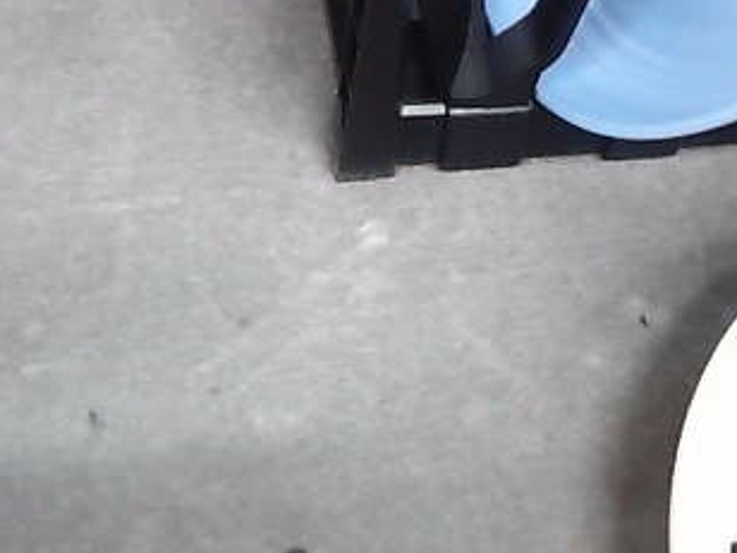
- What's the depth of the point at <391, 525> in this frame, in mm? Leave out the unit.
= 270
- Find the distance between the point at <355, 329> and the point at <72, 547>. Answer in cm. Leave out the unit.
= 9
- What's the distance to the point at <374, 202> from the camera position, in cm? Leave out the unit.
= 31
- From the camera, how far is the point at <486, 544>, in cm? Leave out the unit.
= 27
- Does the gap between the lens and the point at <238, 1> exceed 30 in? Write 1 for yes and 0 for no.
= 0
